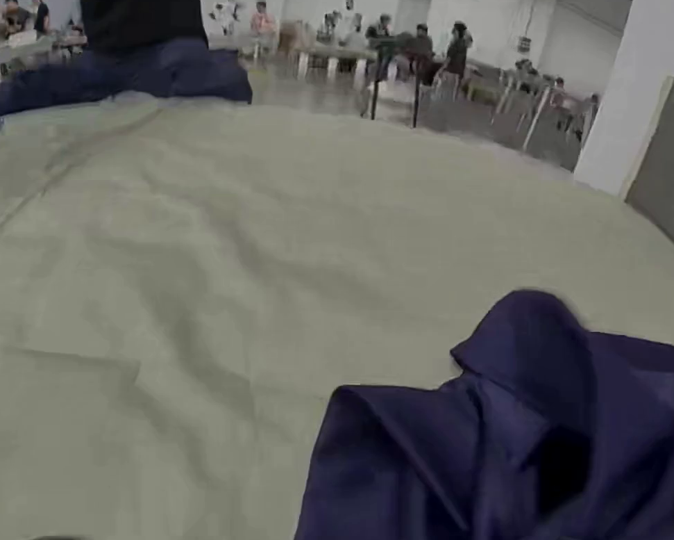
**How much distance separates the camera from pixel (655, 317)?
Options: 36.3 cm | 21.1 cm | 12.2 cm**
36.3 cm

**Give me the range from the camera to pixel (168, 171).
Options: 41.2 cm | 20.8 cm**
41.2 cm

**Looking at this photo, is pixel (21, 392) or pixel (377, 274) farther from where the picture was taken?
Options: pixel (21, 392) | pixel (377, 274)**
pixel (377, 274)

